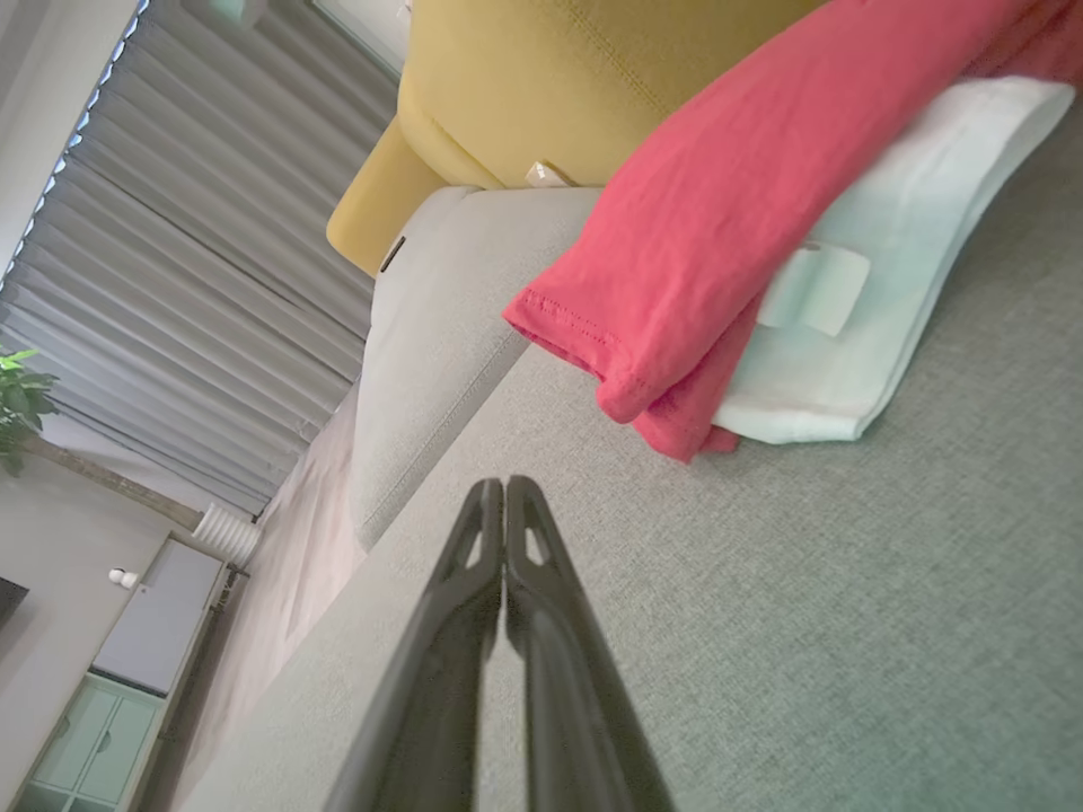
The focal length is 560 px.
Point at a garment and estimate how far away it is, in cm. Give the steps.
Location: (851, 300)
Edge pixels: (825, 214), (941, 285)
Apparent span = sqrt((941 - 825)**2 + (285 - 214)**2) = 136 px
Physical span ~ 4.0 cm
Distance = focal length * physical span / apparent span = 560 * 4.0 / 136 = 16.5 cm
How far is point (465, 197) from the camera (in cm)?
151.2
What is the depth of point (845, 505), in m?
0.161
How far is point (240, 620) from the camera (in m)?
2.714
